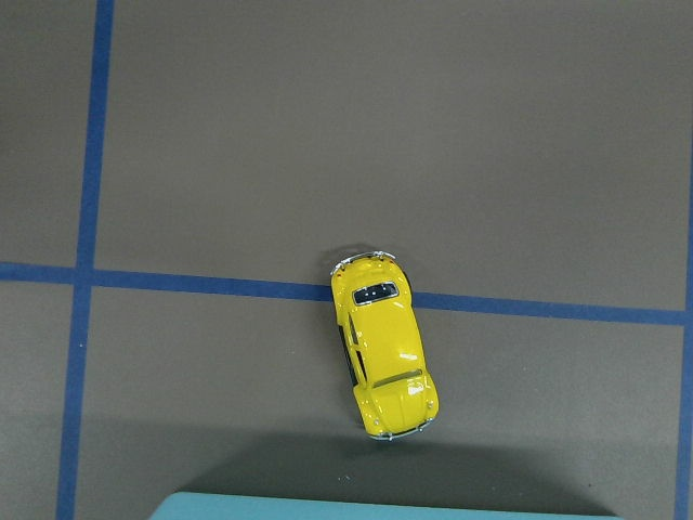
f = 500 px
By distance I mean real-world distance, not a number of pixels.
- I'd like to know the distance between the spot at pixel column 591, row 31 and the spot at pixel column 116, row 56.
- 31.1 centimeters
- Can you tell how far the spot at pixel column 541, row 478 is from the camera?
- 32.6 centimeters
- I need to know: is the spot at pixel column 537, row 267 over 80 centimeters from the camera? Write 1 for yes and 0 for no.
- 0
